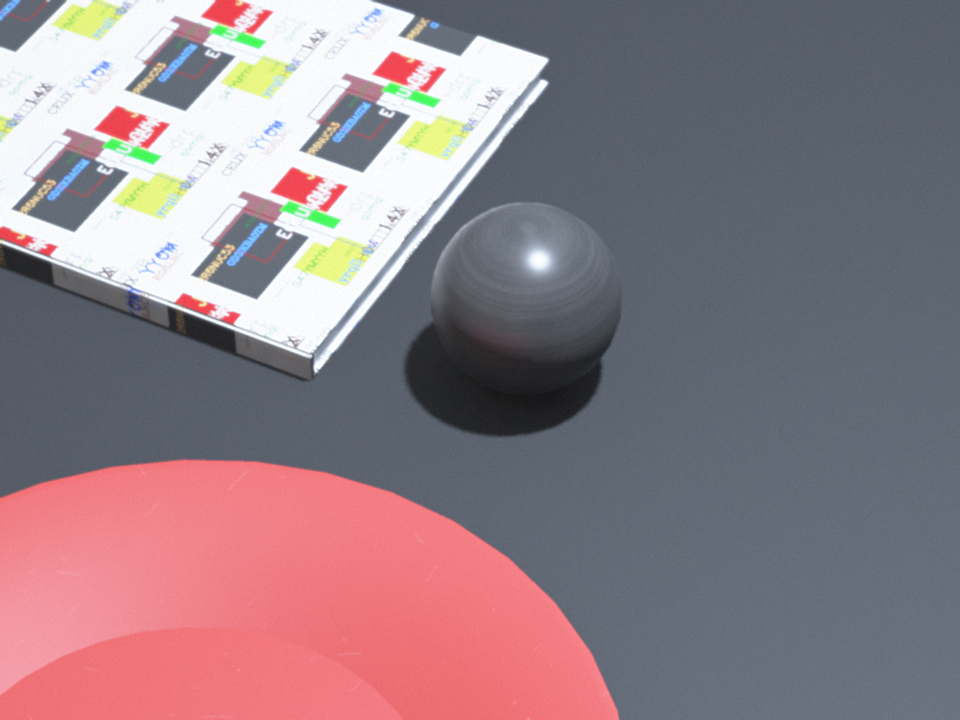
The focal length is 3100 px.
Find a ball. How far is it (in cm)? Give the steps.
Pixel: (526, 298)
Edges: (526, 203), (526, 394)
Apparent span = 394 - 203 = 191 px
Real span ≈ 5.6 cm
Distance = focal length × real span / apparent span = 3100 × 5.6 / 191 = 90.9 cm
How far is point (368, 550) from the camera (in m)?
0.868
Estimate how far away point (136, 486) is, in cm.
88.1
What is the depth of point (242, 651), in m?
0.855
